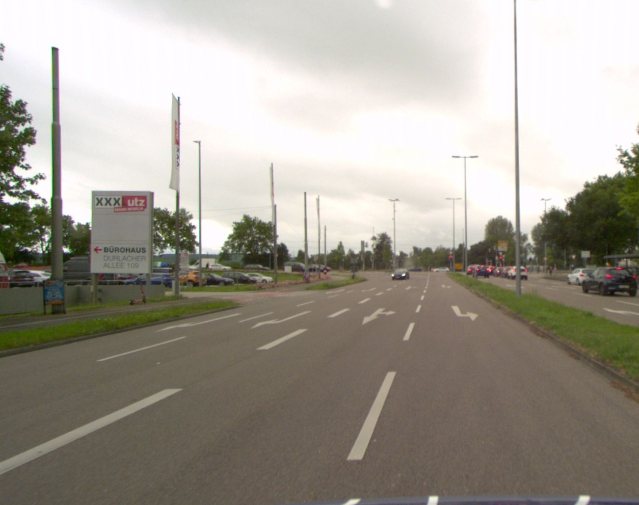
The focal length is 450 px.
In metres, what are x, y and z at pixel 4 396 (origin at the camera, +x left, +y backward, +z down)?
(4.50, -8.10, 2.20)

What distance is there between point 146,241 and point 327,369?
20.1m

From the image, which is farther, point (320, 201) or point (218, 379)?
point (320, 201)

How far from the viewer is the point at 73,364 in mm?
10602

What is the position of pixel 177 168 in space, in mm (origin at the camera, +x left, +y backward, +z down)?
(7023, -27066, -4433)

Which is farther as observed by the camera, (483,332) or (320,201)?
(320,201)

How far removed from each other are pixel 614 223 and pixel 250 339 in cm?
4782

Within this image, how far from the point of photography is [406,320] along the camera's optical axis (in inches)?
543

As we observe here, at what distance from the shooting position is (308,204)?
5075cm

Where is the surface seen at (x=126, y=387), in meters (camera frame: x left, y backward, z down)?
(2.82, -7.91, 2.13)

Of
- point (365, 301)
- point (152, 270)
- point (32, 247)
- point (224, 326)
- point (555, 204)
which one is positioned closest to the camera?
point (224, 326)

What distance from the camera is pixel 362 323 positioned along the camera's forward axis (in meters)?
13.9

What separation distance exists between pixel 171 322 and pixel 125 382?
9.12 meters

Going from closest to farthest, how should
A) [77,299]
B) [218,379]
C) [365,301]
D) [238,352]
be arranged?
[218,379]
[238,352]
[365,301]
[77,299]

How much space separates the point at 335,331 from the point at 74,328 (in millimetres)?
7917

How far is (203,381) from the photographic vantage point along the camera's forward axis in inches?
309

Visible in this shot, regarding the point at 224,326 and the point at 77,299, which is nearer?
the point at 224,326

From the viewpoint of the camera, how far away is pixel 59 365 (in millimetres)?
10512

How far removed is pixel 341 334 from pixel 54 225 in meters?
12.7

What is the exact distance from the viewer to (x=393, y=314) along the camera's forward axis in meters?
15.7

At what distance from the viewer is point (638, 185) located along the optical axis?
3116 centimetres

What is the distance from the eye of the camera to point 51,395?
789 cm

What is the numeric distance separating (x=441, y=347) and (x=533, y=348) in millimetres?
1915
